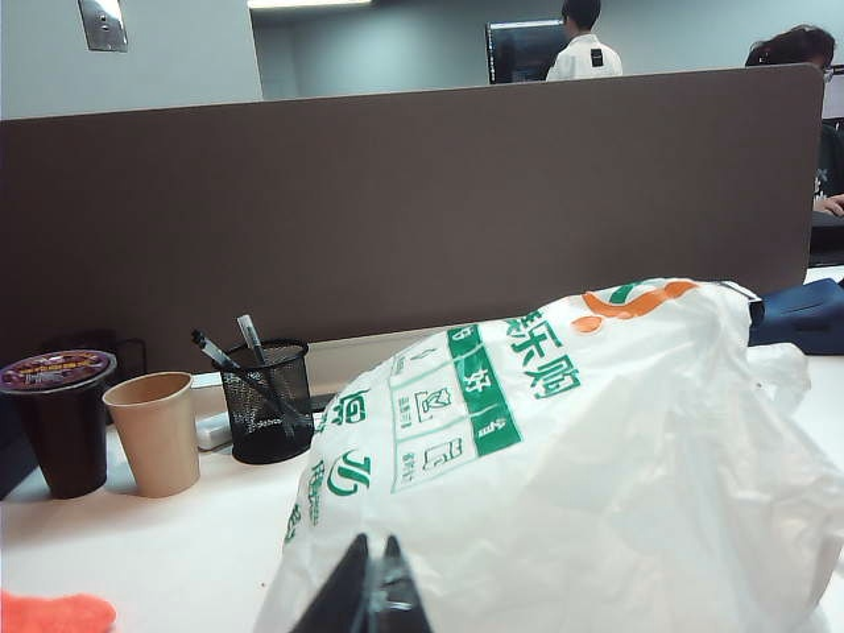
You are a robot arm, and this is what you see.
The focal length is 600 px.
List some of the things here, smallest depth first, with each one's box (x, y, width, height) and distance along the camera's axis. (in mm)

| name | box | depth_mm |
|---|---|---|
| white plastic bag | [256, 280, 588, 353] | 273 |
| dark sealed drink cup | [0, 349, 116, 149] | 492 |
| brown paper cup | [103, 372, 96, 125] | 503 |
| pen | [191, 330, 110, 108] | 559 |
| black mesh pen holder | [215, 339, 99, 125] | 584 |
| pen | [237, 314, 29, 51] | 616 |
| dark grey desk divider | [0, 66, 822, 305] | 737 |
| black computer monitor | [487, 20, 81, 64] | 3955 |

